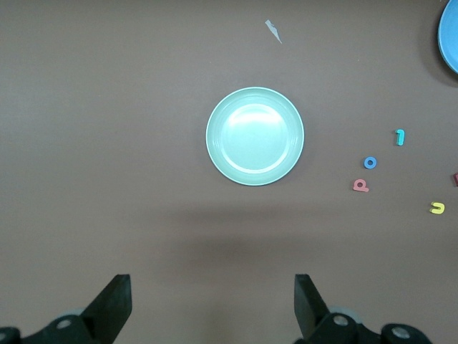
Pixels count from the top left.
Q: Please give the three-axis offset from the jaws to the blue plate @ x=255, y=128. (Unit: mm) Positive means left and down and forward.
A: (-59, -122, +422)
